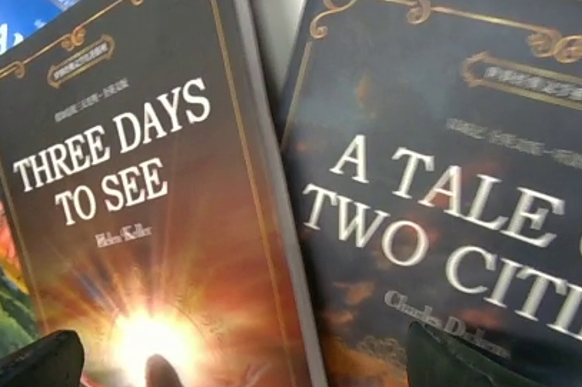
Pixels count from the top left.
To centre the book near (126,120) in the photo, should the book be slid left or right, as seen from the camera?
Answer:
right
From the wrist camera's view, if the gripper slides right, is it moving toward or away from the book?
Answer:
away from
